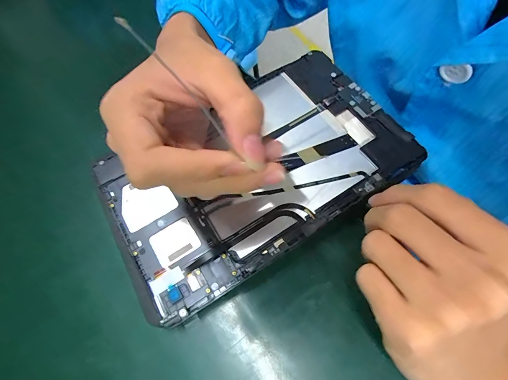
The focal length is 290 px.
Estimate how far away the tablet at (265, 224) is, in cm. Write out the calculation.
Endpoints: (143, 314), (414, 136)
Actual span ≈ 27.0 cm
Apparent span = √((414 − 143)² + (314 − 136)²) = 324 px
Depth = focal length × actual span ÷ apparent span = 290 × 27.0 ÷ 324 = 24.2 cm
